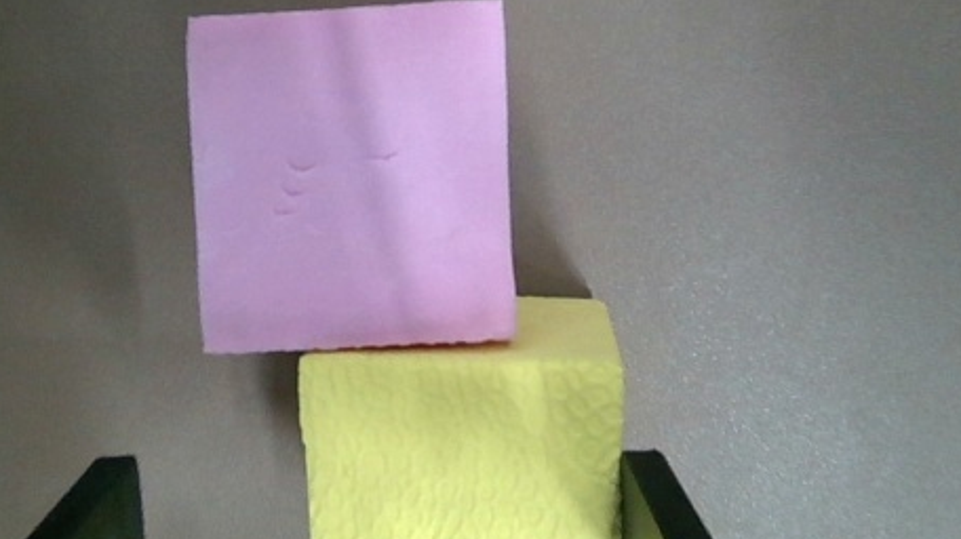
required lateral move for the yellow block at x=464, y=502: right
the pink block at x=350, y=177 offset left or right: left: 5 millimetres
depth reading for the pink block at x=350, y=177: 154 millimetres
